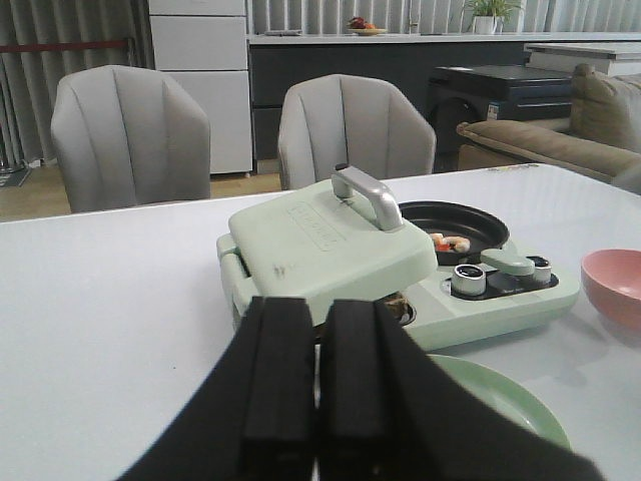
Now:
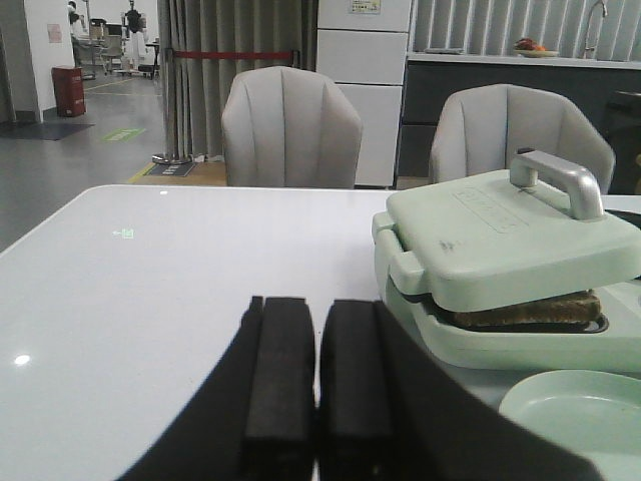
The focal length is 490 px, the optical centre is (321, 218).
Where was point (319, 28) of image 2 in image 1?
[152, 14]
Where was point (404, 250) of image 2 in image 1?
[246, 274]
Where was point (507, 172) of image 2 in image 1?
[331, 183]
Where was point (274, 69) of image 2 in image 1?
[105, 69]
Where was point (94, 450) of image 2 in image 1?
out of view
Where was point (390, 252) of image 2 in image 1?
[232, 279]
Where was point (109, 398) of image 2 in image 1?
out of view
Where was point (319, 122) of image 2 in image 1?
[163, 122]
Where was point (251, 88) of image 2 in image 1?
[81, 92]
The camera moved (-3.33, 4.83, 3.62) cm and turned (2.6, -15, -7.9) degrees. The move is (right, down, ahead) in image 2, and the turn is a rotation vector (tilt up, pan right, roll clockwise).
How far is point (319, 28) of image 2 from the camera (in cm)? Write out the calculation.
In image 1: (152, 14)
Lens distortion: small
Corrected for the turn = (152, 14) rotated by (-2.6, 15, 7.9) degrees = (314, 37)
Parallax in y = 37 - 28 = 9 px, too small to triangulate
Estimated depth ≈ 314.3 cm
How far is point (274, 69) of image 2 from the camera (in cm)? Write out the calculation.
In image 1: (105, 69)
Lens distortion: small
Corrected for the turn = (105, 69) rotated by (-2.6, 15, 7.9) degrees = (265, 85)
Parallax in y = 85 - 69 = 16 px
Pixels from centre = 85 - 218 = -133 px
Depth = (focal length × move down - pixels from centre × move ahead) / parallax = (490 × 4.83 - (-133) × 3.62) / 16 = (2366.7 - (-481.46)) / 16 = 2848.16 / 16 = 178.0 cm
